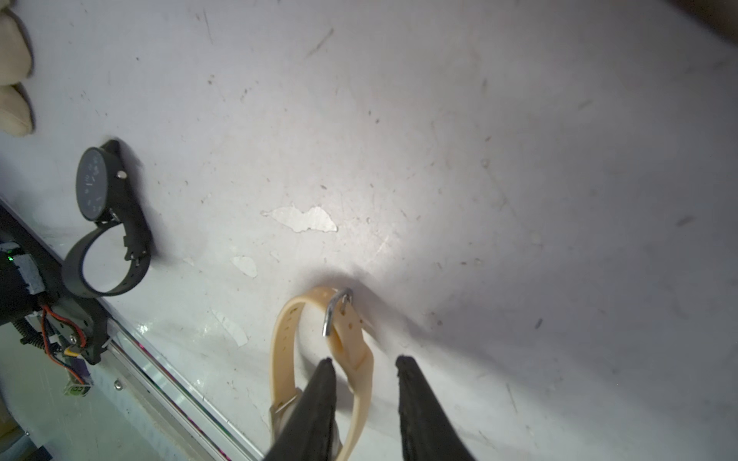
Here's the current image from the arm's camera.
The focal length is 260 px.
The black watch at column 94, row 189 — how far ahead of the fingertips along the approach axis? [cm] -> roughly 8 cm
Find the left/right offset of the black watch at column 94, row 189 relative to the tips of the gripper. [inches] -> left 6 in
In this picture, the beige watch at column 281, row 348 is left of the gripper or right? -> left
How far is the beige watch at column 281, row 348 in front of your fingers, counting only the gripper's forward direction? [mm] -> roughly 26 mm
